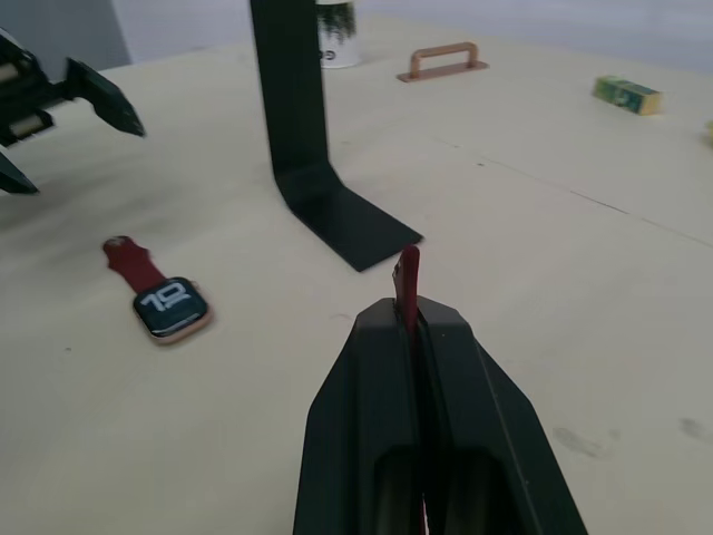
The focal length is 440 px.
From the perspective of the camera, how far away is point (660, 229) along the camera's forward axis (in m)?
0.30

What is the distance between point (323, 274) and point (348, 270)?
0.052 feet

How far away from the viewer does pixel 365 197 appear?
1.165ft

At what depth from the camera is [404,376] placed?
0.216 feet

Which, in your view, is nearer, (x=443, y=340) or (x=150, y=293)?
(x=443, y=340)

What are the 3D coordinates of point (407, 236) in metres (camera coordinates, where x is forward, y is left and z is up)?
(0.306, -0.034, 0.021)

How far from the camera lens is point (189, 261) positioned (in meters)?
0.29

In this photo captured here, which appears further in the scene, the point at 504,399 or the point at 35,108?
the point at 35,108

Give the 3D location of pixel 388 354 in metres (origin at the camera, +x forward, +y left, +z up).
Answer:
(0.069, -0.005, -0.014)

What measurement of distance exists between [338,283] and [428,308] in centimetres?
18.9

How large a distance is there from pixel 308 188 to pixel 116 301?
160mm

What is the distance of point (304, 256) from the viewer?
294 mm

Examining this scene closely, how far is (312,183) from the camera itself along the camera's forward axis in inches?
13.85

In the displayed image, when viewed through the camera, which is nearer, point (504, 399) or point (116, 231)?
point (504, 399)

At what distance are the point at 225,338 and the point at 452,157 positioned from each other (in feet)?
0.87

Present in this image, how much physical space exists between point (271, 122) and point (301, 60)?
4.7 centimetres

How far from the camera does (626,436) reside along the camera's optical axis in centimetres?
18.4

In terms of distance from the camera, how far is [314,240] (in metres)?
0.31

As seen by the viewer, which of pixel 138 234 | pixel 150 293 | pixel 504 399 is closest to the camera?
pixel 504 399

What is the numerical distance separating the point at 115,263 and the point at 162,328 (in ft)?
0.29

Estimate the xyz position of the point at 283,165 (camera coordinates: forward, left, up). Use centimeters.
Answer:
(33.7, 5.7, 7.8)

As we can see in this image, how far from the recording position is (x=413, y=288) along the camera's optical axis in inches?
3.29

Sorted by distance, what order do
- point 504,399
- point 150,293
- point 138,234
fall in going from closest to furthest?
point 504,399, point 150,293, point 138,234
